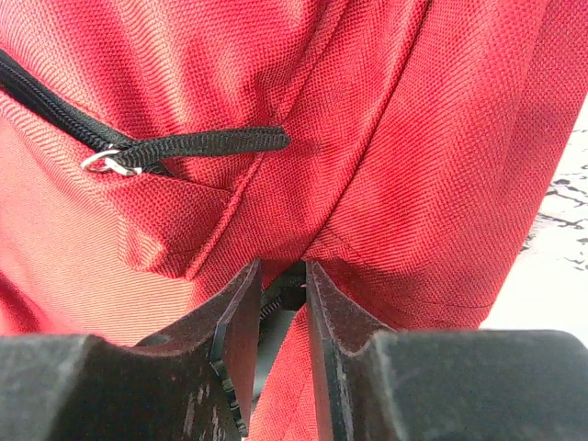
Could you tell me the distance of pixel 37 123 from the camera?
0.332ft

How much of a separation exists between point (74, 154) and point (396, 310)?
114 millimetres

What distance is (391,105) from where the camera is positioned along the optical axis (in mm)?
115

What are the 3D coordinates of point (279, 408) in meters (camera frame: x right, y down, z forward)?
(-0.007, 0.079, 0.153)

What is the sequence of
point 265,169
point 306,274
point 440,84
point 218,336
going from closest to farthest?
point 218,336 < point 440,84 < point 265,169 < point 306,274

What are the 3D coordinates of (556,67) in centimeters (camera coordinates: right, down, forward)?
(7.2, -4.3, 9.9)

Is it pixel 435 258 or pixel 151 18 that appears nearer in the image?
pixel 151 18

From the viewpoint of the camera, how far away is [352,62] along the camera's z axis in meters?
0.113

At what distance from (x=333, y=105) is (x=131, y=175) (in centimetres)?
6.6

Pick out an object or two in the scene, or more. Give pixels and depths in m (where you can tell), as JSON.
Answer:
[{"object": "bag", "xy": [386, 138], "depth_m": 0.118}, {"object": "silver ring", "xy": [109, 162]}]

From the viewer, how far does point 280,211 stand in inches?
5.10

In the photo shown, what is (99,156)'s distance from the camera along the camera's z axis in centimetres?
9.9

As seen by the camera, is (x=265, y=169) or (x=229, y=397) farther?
(x=265, y=169)

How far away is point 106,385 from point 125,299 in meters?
0.131

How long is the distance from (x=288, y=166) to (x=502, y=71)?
0.221 ft

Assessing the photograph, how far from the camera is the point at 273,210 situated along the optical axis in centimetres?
12.8

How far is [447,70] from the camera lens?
0.319 ft

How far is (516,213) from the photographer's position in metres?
0.111
